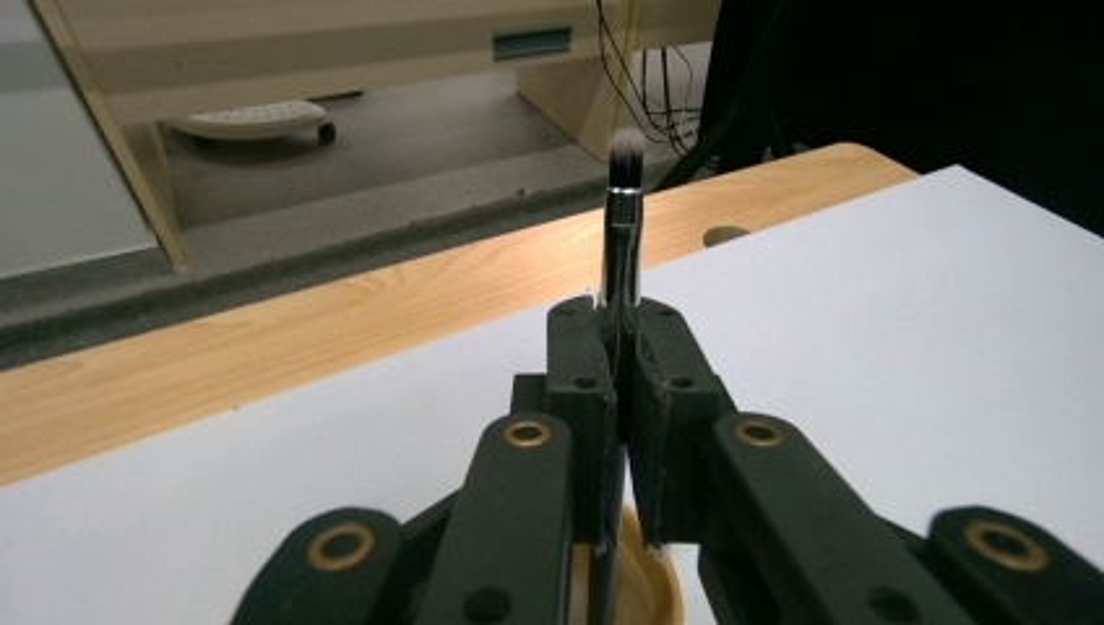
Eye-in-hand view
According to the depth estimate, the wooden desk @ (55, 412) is 28.3 centimetres from the camera.
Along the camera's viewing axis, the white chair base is 155.6 centimetres out.
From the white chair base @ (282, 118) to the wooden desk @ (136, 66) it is 54.1 centimetres.
